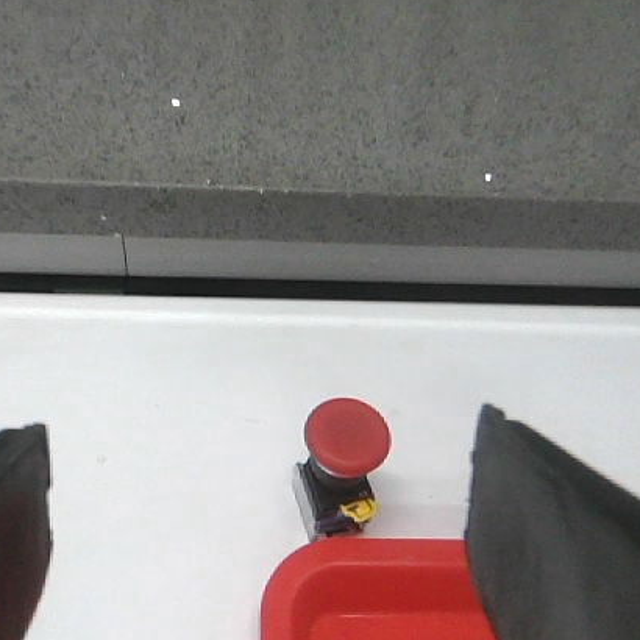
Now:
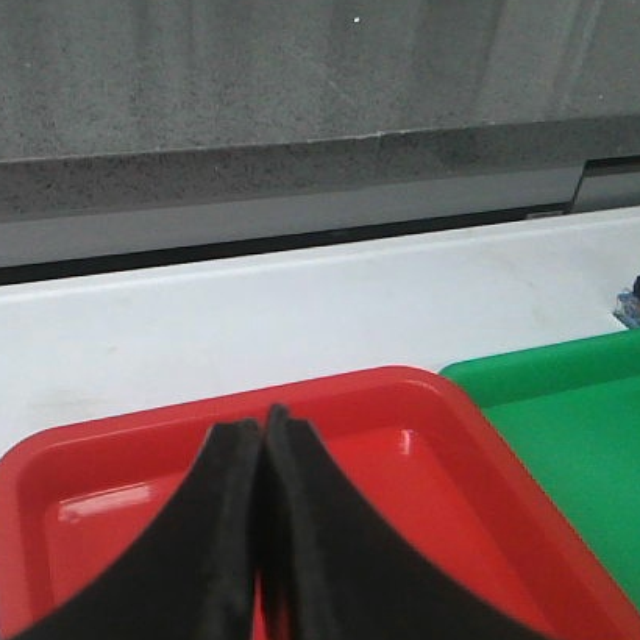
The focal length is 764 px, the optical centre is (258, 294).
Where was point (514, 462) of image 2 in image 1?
out of view
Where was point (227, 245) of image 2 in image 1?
[541, 295]
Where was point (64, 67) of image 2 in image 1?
[389, 48]
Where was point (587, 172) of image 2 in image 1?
out of view
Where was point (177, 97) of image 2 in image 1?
[521, 109]
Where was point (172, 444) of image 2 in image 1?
[464, 590]
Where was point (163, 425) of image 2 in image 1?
[459, 570]
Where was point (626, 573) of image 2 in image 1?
out of view
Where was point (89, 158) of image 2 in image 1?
[413, 197]
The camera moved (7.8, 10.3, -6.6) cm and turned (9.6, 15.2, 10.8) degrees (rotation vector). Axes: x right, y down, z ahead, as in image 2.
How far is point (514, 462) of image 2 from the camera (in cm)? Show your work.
Same point in image 1: out of view, so can't triangulate
Estimated depth ≈ 40.1 cm
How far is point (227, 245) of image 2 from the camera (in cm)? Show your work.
Same point in image 1: (541, 295)
Lens distortion: small
Without the rotation = (541, 295) rotated by (-9.6, -15.2, -10.8) degrees = (336, 388)
Shift in y = 388 − 245 = 143 px
Pixels from centre = 388 − 294 = 94 px
Depth = (focal length × move down − pixels from centre × move ahead) ÷ shift = (764 × 10.3 − 94 × (-6.6)) ÷ 143 = (7869.2 − (-620.4)) ÷ 143 = 8489.6 ÷ 143 = 59.4 cm
